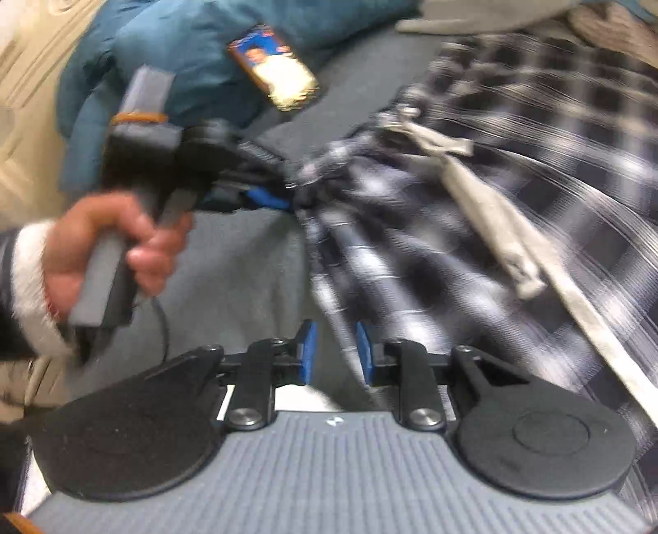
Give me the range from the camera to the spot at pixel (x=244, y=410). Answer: 63mm.
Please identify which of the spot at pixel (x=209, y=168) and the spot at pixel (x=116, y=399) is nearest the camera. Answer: The spot at pixel (x=116, y=399).
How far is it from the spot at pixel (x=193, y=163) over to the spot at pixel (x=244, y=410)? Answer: 160mm.
